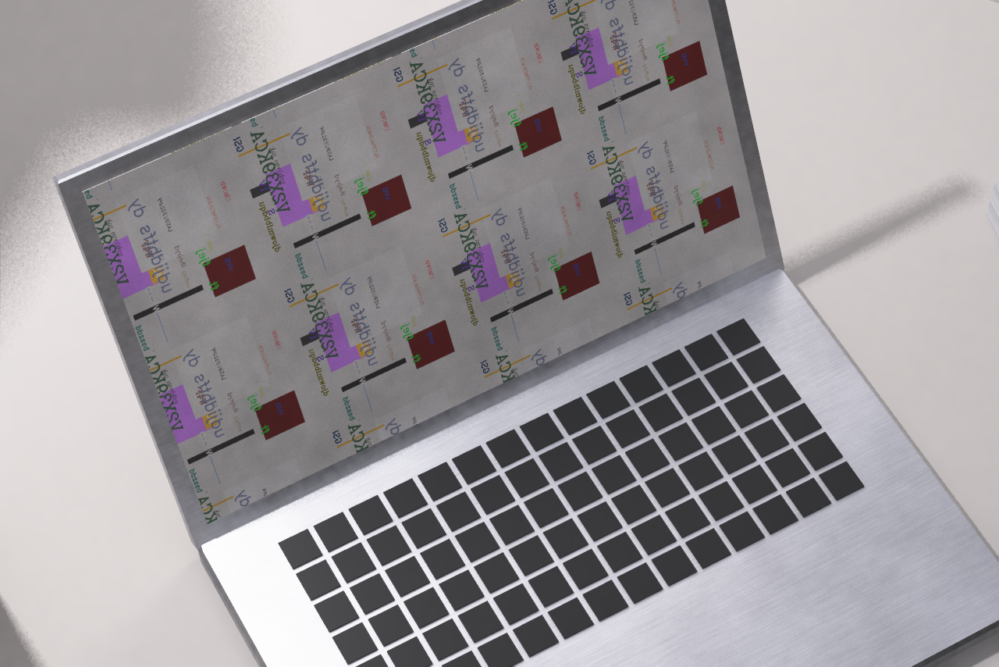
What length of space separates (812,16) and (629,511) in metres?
0.336

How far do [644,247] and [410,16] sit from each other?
23.1 cm

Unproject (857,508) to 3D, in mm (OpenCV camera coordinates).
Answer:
(173, 84, 1269)

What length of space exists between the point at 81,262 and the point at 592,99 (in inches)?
11.50

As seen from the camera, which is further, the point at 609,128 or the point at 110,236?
the point at 609,128

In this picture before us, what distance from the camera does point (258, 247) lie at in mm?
1210

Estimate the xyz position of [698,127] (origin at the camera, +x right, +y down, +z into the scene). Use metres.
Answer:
(0.098, -0.101, 1.289)

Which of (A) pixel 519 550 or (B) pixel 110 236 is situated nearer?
(B) pixel 110 236

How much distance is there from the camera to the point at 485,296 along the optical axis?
1273mm

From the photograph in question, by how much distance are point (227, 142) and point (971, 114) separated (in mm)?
442

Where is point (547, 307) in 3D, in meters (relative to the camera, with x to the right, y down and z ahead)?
(0.024, -0.013, 1.291)

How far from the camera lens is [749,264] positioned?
1.334 m

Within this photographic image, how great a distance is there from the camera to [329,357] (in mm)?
1249

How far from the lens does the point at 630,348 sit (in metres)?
1.318

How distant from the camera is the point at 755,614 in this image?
1.239m

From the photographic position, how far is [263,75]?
1427mm

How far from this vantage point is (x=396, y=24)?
1.445 m

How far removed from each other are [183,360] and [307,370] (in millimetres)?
63

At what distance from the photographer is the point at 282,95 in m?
1.186

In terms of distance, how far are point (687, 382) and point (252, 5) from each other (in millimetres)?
342
